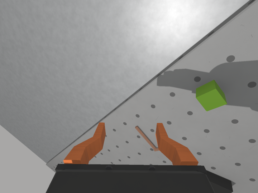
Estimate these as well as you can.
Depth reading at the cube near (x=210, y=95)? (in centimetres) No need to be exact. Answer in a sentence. The depth is 20 centimeters.
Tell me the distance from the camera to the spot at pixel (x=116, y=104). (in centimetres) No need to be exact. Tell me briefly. Looks like 152 centimeters.
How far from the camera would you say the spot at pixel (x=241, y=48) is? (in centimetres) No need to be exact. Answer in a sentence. It's roughly 18 centimeters from the lens.
